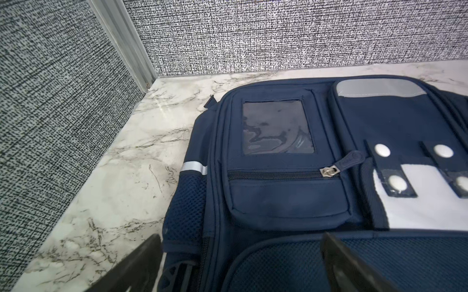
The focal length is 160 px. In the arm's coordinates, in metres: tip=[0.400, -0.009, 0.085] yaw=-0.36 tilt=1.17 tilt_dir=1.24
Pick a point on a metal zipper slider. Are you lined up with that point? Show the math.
Metal zipper slider: pixel (355, 157)
Where the gripper would land, going straight down: (240, 252)
Offset right in the picture ≈ 0.113 m
Offset up in the picture ≈ 0.071 m
Picture right, in the arm's axes = (cos(yaw), sin(yaw)) = (cos(-0.36), sin(-0.36)) = (0.936, -0.352)
Picture up, in the arm's axes = (-sin(yaw), cos(yaw)) = (0.352, 0.936)
Move = offset right * picture right + offset up * picture up = 0.113 * (0.936, -0.352) + 0.071 * (0.352, 0.936) = (0.131, 0.027) m
Target = tip + move = (0.400, -0.009) + (0.131, 0.027) = (0.531, 0.018) m
Length of the move = sqrt(0.131^2 + 0.027^2) = 0.134 m
Lined up (within 0.02 m)? 0.134 >= 0.02, so no
